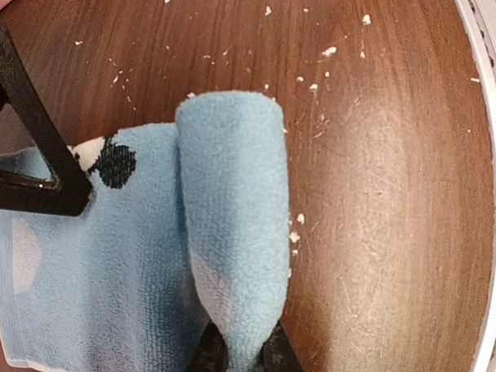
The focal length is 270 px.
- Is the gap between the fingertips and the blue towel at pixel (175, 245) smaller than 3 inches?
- yes
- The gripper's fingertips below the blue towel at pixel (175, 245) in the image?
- yes
